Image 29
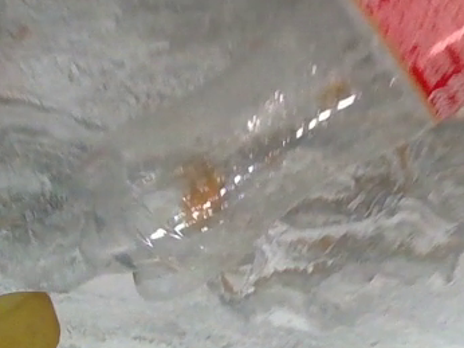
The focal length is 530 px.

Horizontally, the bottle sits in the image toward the right.
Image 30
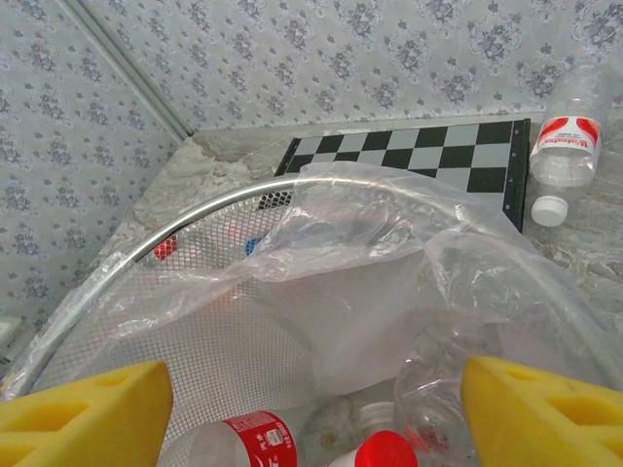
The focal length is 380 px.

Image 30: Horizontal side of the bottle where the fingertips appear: left
